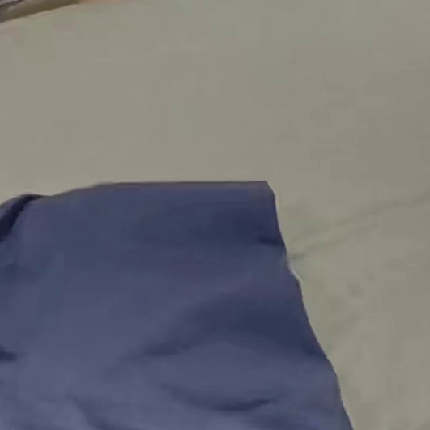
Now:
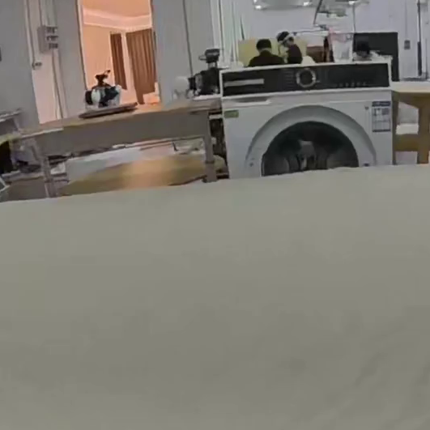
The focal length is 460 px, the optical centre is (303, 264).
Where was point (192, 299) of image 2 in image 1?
out of view
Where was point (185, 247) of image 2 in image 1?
[30, 95]
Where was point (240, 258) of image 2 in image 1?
[83, 109]
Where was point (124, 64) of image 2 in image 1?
out of view
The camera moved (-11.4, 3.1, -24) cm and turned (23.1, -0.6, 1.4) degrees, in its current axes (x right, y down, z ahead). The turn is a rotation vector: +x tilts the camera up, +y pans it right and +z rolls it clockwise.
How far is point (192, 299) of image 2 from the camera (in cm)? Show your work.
Match in image 1: out of view, so can't triangulate
Estimated depth ≈ 54.7 cm
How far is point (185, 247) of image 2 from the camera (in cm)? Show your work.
Match in image 1: (30, 95)
Lens distortion: too large to triangulate
Estimated depth ≈ 71.2 cm
